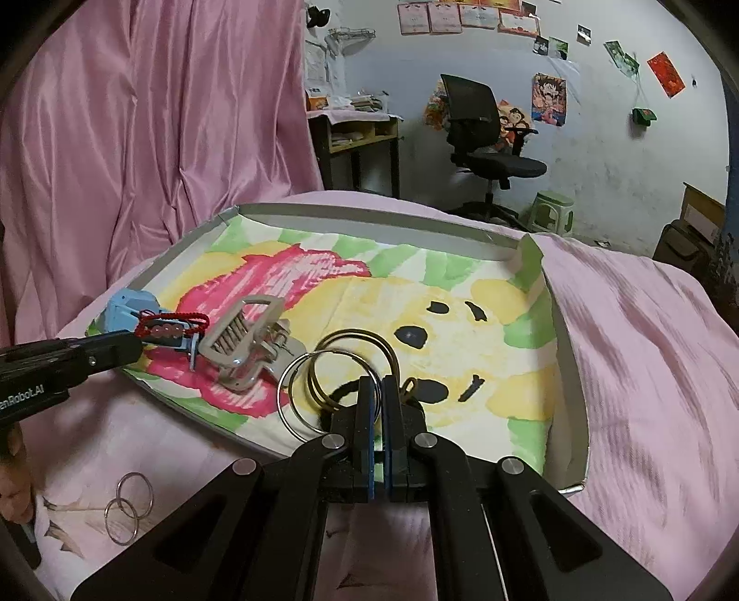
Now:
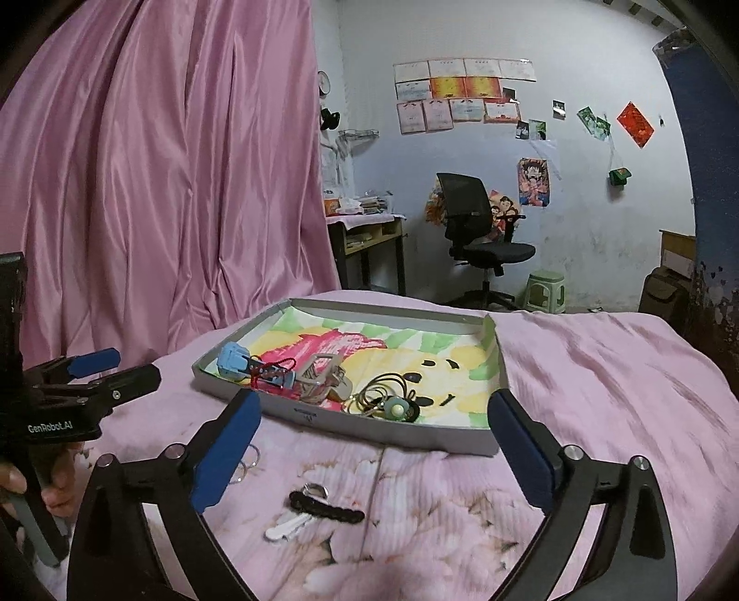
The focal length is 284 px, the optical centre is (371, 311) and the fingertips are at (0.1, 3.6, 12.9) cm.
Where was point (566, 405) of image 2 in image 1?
[641, 410]
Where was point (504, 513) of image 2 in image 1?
out of view
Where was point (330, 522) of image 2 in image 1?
out of view
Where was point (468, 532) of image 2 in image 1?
out of view
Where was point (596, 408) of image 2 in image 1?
[669, 417]
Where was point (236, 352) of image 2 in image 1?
[124, 306]
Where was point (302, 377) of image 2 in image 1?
[211, 351]
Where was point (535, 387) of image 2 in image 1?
[601, 371]
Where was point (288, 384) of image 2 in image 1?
[192, 361]
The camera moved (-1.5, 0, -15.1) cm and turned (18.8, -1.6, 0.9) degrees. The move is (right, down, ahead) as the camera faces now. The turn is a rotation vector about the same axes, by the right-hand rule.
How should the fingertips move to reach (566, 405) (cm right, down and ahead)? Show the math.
In image 1: (641, 410)
Lens distortion: too large to triangulate
Estimated depth ~ 24.1 cm
Right of the camera ~ 21.0 cm
Down from the camera ~ 10.1 cm
From the fingertips = (right, down, depth) - fingertips = (21.0, 10.1, 24.1) - (0.1, 3.6, 12.9) = (20.9, 6.5, 11.2) cm
Between the fingers? no
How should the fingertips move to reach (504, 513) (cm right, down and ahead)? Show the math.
In image 1: out of view, so can't triangulate
Estimated depth ~ 14.3 cm
Right of the camera ~ 9.1 cm
Down from the camera ~ 13.9 cm
From the fingertips = (right, down, depth) - fingertips = (9.1, 13.9, 14.3) - (0.1, 3.6, 12.9) = (9.0, 10.3, 1.4) cm
Between the fingers? no
